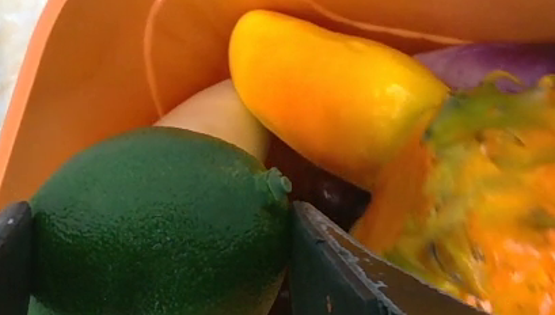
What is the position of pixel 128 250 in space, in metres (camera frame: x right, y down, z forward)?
(-0.032, 0.020, 0.123)

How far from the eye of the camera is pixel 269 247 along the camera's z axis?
0.453 feet

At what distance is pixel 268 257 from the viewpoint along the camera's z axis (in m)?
0.138

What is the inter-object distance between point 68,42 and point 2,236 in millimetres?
121

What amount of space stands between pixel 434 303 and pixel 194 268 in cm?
5.3

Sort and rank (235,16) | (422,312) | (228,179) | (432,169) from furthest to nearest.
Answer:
(235,16)
(432,169)
(228,179)
(422,312)

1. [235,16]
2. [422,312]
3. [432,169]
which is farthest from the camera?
[235,16]

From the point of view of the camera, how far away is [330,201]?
0.901 feet

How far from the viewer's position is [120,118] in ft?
0.826

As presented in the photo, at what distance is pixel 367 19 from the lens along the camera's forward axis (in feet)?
0.907

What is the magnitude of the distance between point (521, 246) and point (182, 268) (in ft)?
0.263

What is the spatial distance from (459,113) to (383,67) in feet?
0.231

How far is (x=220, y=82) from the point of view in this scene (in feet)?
0.988

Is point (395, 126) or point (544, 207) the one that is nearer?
point (544, 207)

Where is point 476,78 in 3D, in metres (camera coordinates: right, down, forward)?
(0.075, -0.031, 0.238)

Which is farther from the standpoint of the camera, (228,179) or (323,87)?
(323,87)

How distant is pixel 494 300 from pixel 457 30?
0.472 feet

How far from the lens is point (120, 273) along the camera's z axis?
123 mm

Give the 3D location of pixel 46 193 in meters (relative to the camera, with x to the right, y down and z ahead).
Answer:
(-0.055, 0.009, 0.134)

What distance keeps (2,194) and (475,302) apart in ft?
0.515

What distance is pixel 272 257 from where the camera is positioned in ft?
0.456

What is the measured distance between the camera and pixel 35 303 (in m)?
0.128

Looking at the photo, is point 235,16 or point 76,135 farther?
point 235,16
